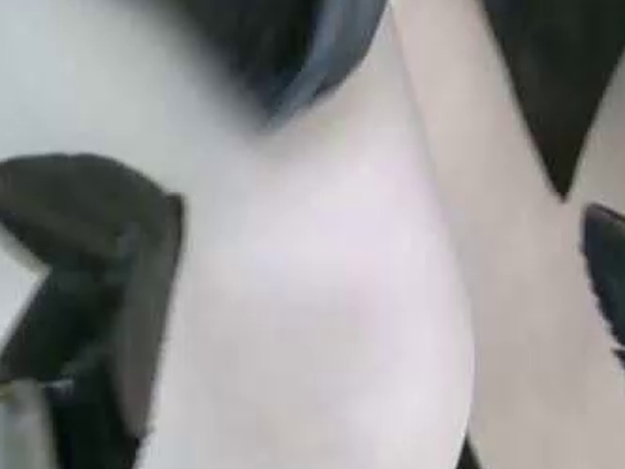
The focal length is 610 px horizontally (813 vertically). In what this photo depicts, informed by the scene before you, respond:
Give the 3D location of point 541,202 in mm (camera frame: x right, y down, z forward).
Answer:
(165, -18, 440)

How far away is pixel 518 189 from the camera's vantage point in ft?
1.518

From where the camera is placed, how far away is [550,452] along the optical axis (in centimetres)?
47.5

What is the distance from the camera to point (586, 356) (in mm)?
421

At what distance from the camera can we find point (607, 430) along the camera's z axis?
1.354 ft

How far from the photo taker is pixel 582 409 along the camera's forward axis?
17.05 inches

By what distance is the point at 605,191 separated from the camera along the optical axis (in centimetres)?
38.4

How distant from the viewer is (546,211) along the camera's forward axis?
43.7 cm

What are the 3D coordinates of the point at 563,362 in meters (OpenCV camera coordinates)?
(0.183, 0.070, 0.445)

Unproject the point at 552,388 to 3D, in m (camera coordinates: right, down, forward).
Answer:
(0.181, 0.087, 0.461)

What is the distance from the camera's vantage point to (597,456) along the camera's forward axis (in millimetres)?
426

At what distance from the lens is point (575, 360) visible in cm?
43.2

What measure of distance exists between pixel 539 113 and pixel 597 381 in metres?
0.155
